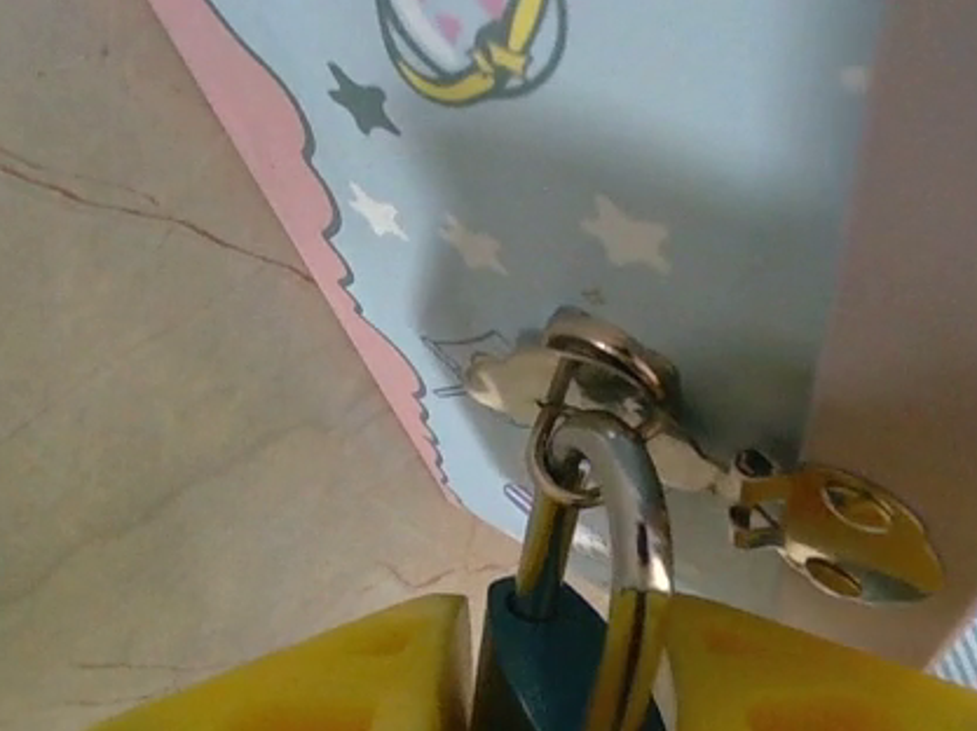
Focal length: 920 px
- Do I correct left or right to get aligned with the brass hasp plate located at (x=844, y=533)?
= right
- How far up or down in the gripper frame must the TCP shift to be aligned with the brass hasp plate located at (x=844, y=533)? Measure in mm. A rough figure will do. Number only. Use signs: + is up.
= 23
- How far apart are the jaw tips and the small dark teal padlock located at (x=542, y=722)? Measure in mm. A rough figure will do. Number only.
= 15
